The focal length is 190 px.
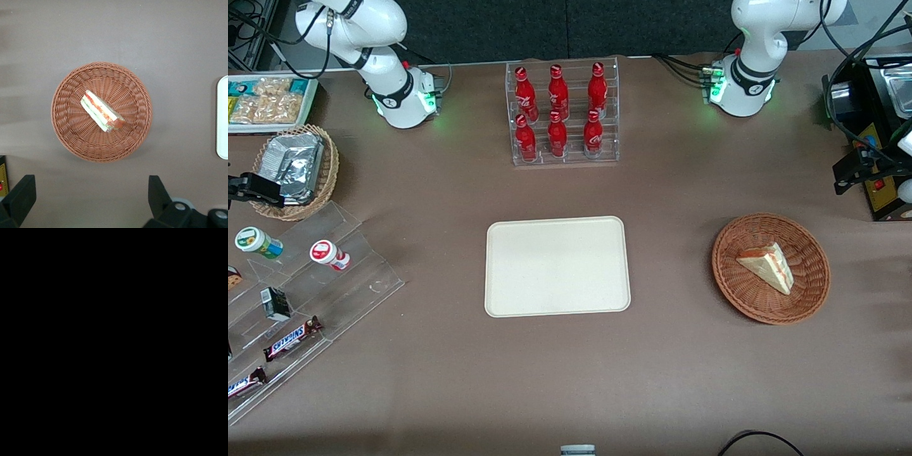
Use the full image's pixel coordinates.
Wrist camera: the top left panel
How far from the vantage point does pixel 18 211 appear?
11.7cm

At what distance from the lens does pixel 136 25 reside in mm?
575

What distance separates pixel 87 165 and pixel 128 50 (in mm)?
387

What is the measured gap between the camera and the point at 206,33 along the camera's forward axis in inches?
22.77

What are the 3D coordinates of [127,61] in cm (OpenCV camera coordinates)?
(4.1, -15.9, 58.9)

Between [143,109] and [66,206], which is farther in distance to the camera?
[66,206]

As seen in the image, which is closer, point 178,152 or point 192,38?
point 192,38

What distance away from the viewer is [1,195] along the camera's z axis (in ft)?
1.923

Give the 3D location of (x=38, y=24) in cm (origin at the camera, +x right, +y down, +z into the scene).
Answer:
(-22.7, -27.2, 57.5)

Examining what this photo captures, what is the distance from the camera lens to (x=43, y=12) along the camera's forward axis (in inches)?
22.46

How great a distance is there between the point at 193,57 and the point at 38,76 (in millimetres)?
478

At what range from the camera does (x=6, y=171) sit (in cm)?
63.3

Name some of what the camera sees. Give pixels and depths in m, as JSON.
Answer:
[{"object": "basket", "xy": [67, 130], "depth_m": 0.590}]

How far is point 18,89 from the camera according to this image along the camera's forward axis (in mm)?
601

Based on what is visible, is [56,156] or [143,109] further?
[56,156]

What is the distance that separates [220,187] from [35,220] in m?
0.642

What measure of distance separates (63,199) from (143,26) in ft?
2.016

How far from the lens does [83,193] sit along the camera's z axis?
647 millimetres
